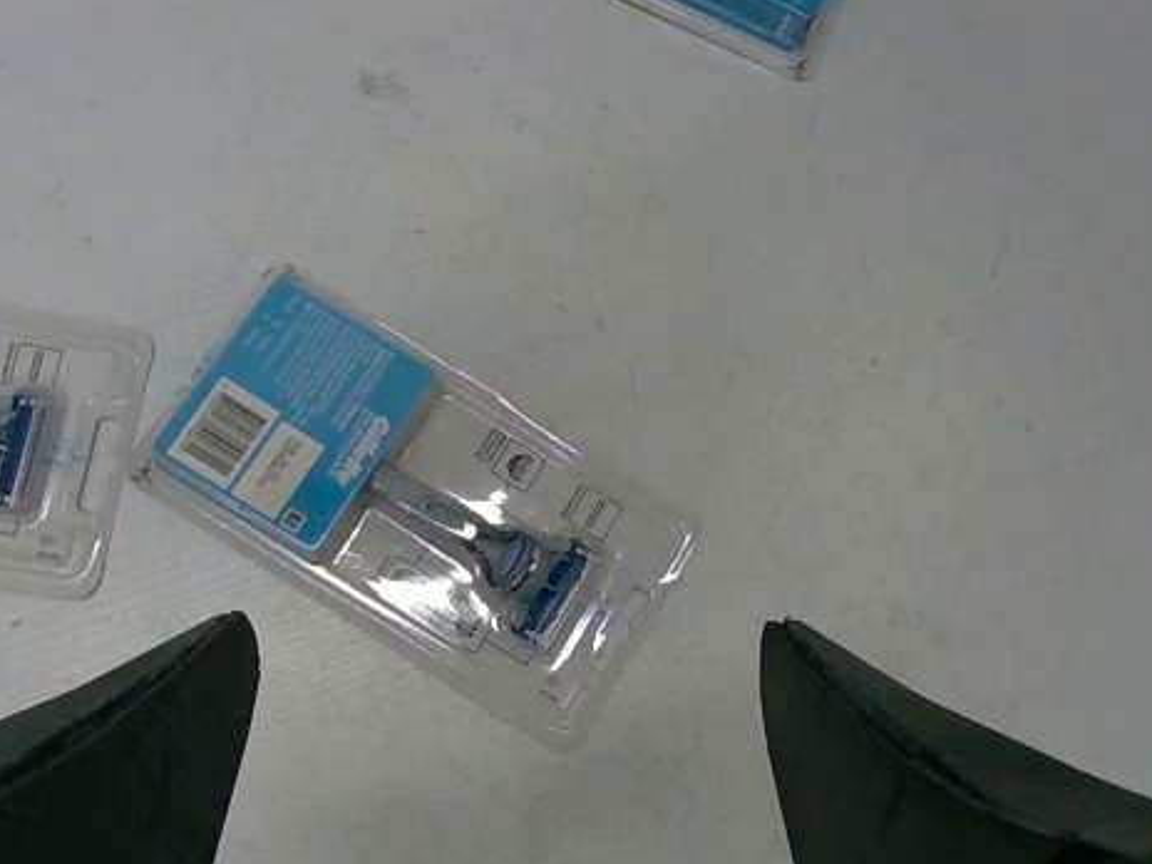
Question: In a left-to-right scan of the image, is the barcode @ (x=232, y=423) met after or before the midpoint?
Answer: Before

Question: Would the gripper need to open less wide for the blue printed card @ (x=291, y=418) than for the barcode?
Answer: No

